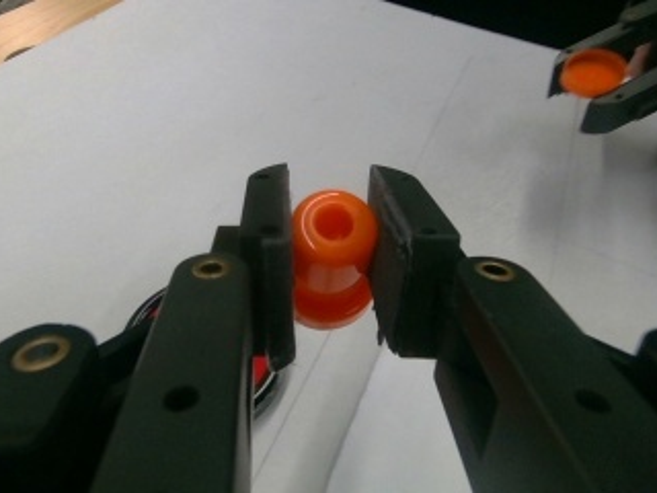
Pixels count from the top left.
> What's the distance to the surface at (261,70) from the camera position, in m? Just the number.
0.338
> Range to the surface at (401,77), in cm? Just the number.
36.0
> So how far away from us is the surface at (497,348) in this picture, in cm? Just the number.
6.1
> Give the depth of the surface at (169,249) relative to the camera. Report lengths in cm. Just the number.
22.2
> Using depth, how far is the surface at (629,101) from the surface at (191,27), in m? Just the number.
0.318
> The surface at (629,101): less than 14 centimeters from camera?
no
